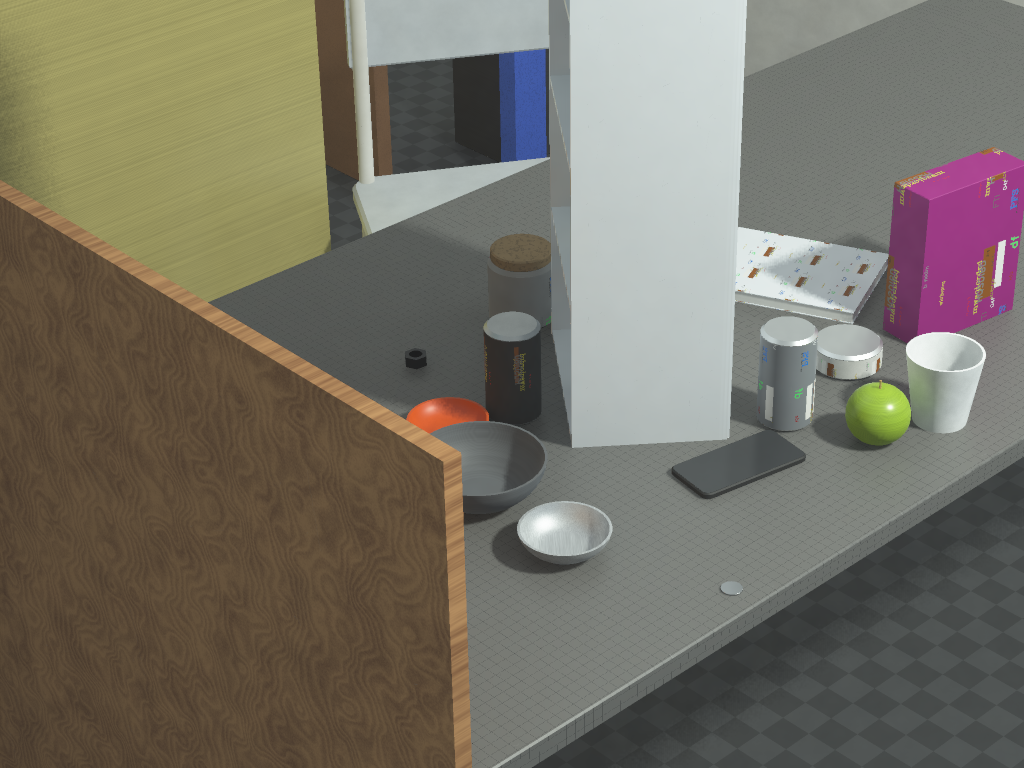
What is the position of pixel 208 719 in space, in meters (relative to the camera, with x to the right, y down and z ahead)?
(-0.327, 0.362, 2.388)

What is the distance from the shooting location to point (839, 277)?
2.862 m

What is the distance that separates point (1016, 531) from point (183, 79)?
1.632 metres

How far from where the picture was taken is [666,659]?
2222 millimetres

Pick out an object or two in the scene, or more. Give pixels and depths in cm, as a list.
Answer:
- bowl [495,463]: 251.1 cm

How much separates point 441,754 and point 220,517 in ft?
1.126

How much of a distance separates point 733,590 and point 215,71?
5.745ft

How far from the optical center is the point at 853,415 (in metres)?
2.525

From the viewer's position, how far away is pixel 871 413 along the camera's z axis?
2.510 m

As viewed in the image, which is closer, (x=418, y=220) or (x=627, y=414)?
(x=627, y=414)

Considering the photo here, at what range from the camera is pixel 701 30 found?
230.1 centimetres

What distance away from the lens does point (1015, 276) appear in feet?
9.152

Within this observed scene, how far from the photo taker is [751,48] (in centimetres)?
538.5

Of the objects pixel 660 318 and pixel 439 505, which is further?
pixel 660 318

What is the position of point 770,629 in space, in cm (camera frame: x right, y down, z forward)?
(42.6, 40.5, 365.2)

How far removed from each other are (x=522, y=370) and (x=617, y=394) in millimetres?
116

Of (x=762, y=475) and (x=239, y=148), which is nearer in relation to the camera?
(x=762, y=475)

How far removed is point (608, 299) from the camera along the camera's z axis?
245.9cm
